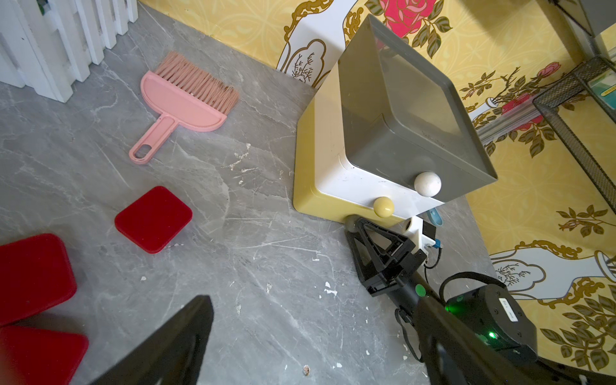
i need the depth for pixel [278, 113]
About 43.8 cm.
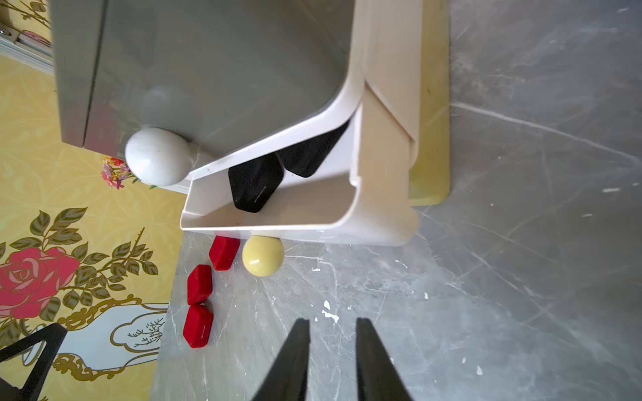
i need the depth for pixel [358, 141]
About 8.5 cm.
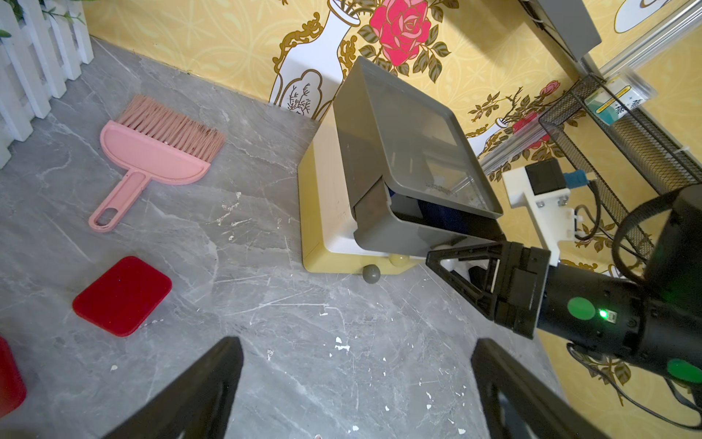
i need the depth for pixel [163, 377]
About 24.1 cm.
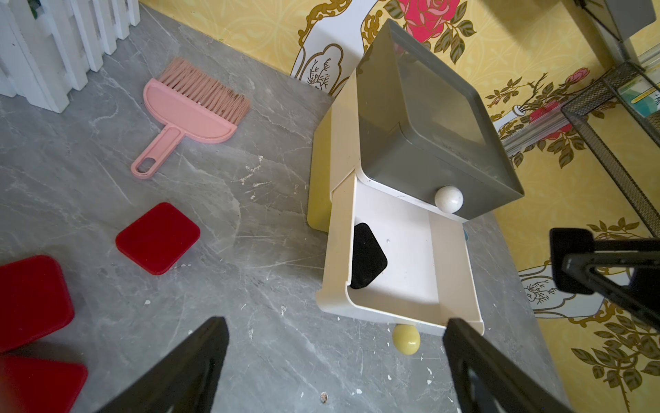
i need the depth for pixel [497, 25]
About 47.9 cm.
